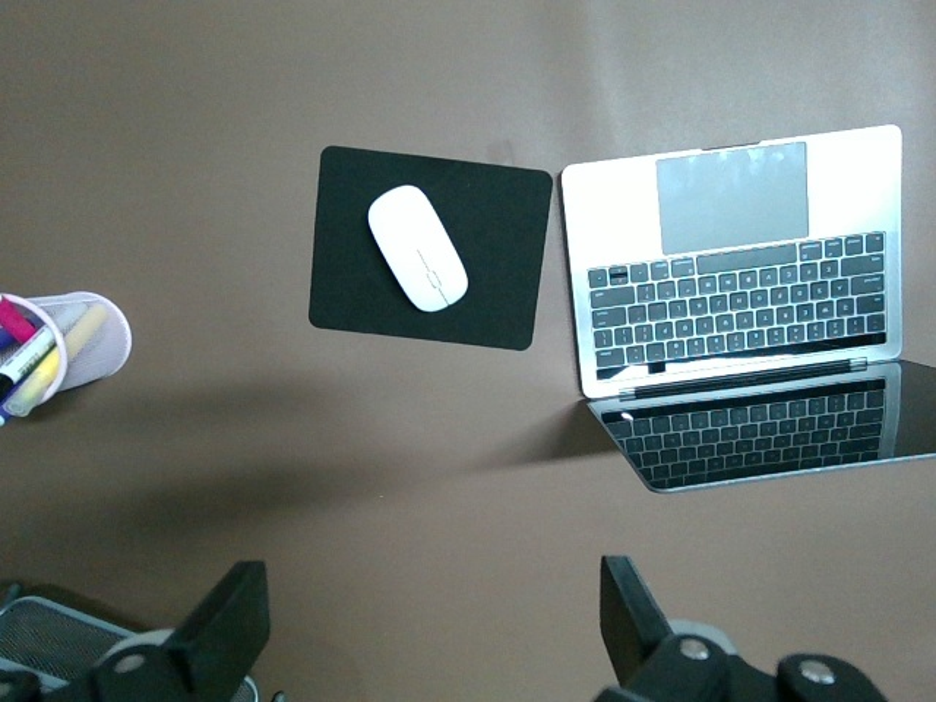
Q1. If you had to move the marker @ (24, 398) by hand to line it up with the gripper, which sideways direction in the image would you move it?
A1. right

Q2. Relative to the white mouse @ (407, 230), which way is the marker @ (24, 398) in the photo: right or left?
A2. left

Q3. Compared with the white mouse @ (407, 230), is the marker @ (24, 398) down or up in the picture?
A3. down

